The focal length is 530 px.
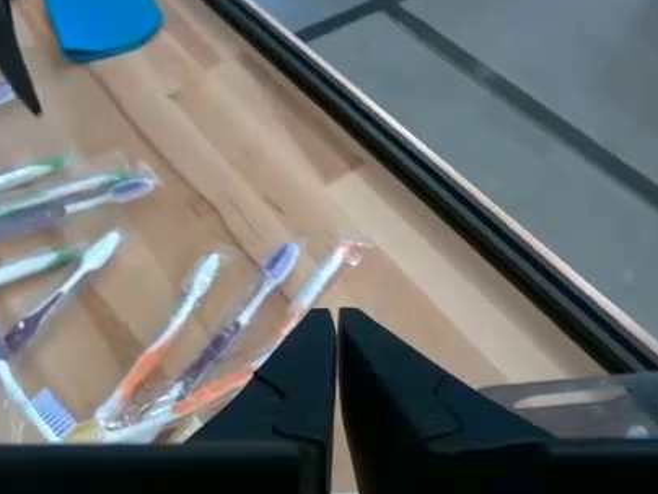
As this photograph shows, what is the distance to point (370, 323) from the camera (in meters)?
0.098

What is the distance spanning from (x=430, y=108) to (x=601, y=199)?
0.563m

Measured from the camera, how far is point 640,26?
1.980 meters

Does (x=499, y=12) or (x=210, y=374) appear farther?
(x=499, y=12)

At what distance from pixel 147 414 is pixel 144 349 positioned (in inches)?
1.87

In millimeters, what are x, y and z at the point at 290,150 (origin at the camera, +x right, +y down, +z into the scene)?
(-31, -76, 420)

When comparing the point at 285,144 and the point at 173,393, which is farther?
the point at 285,144

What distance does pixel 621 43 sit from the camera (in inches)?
75.98

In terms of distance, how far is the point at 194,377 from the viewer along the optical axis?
309 millimetres

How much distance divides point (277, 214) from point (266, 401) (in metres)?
0.323

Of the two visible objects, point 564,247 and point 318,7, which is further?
point 318,7

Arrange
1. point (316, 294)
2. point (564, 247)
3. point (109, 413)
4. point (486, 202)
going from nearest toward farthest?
point (109, 413)
point (316, 294)
point (486, 202)
point (564, 247)

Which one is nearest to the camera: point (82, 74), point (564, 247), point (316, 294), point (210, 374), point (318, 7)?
point (210, 374)

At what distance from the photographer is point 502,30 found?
1940mm

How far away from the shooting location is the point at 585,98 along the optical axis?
1.761 metres

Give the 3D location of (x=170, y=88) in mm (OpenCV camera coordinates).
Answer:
(-139, -138, 453)

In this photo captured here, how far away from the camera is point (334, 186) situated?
0.403 metres

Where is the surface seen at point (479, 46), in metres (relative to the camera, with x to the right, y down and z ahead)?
(0.523, -0.700, 1.881)

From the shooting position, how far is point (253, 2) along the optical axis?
1.653 ft

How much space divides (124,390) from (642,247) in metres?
1.484

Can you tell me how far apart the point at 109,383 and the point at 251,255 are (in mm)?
122

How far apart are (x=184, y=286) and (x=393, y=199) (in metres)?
0.164

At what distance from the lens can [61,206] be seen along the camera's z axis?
0.374 m
